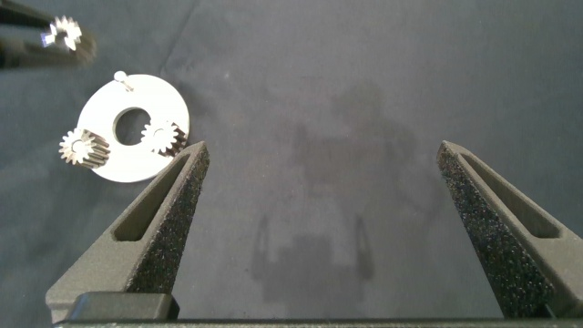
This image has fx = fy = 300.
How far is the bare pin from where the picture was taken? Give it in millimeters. 359 mm
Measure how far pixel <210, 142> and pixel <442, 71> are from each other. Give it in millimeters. 304 mm
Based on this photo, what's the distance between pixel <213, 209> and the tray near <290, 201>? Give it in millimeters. I can't find the tray in this picture.
